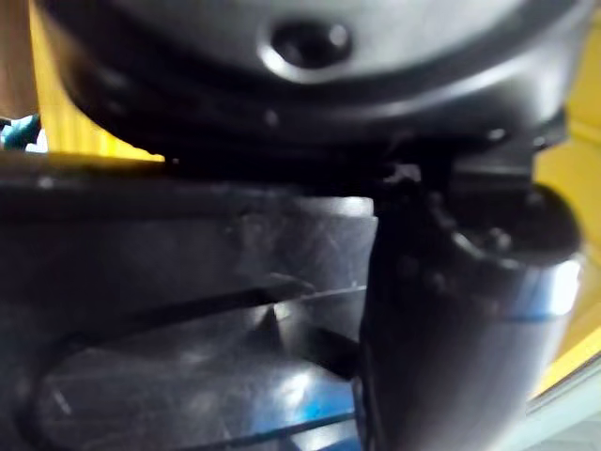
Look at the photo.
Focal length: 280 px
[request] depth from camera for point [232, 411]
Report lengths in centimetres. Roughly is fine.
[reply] Maybe 9 centimeters.
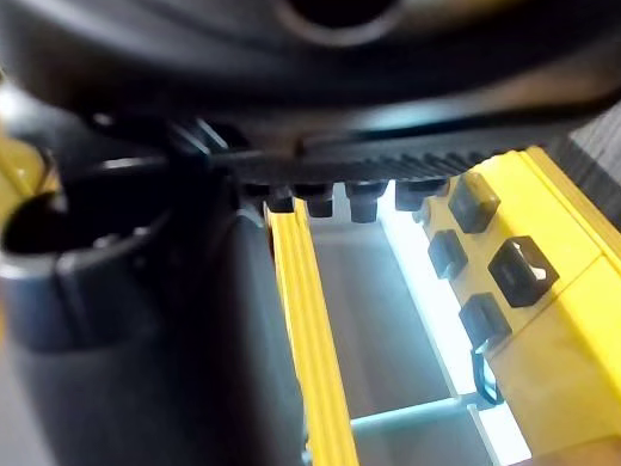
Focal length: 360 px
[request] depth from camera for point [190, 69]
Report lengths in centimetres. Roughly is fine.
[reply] Maybe 5 centimeters.
